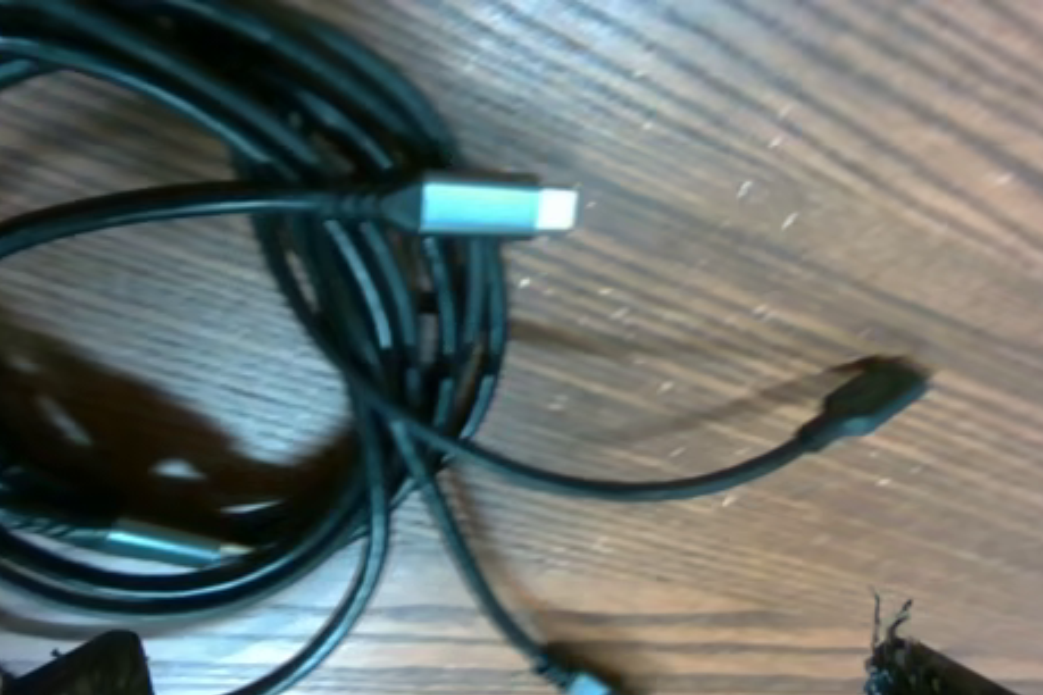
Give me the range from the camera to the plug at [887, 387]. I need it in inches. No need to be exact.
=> ~7 in
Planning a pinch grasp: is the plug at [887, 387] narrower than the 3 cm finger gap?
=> Yes
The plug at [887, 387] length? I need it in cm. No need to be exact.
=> ~3 cm
